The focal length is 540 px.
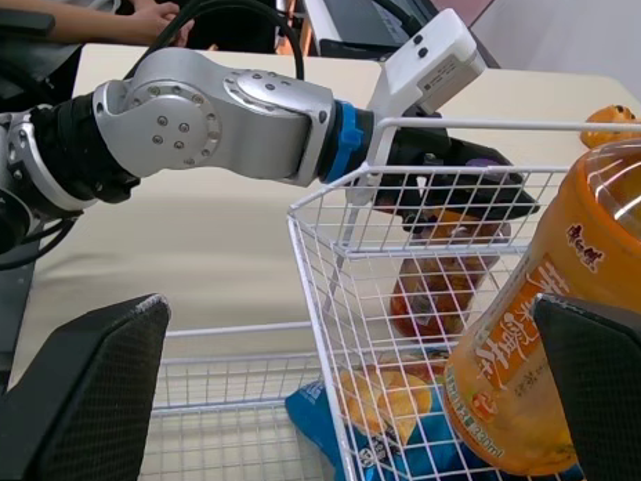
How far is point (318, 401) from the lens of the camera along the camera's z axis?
1.062 ft

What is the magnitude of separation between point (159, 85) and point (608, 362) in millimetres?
259

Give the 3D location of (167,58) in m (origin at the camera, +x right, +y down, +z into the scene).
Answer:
(-0.083, -0.098, 0.294)

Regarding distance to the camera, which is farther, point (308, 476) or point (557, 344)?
point (308, 476)

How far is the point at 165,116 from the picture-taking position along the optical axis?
290 mm

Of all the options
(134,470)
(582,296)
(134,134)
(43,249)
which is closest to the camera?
(134,470)

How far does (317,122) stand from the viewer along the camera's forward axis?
11.76 inches

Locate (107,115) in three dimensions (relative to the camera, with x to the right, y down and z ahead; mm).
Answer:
(-118, -69, 298)

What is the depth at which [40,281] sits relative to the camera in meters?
0.40

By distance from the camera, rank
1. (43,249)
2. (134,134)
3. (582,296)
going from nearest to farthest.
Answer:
(582,296), (134,134), (43,249)

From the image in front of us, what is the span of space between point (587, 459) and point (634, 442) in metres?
0.01

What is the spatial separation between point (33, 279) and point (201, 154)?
0.636ft

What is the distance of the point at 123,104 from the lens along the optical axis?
0.984 feet

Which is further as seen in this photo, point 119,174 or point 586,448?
point 119,174

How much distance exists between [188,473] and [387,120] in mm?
238

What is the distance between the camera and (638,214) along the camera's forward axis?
0.13 meters

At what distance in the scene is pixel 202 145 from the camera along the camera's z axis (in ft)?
0.99

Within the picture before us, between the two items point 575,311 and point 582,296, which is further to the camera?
point 582,296

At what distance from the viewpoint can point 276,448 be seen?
0.34 metres

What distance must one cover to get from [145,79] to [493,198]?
0.20 m

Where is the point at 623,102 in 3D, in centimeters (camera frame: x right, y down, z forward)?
(42.3, -19.2, 76.2)

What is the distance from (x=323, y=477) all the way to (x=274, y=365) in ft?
0.28

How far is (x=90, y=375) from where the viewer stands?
0.223 feet
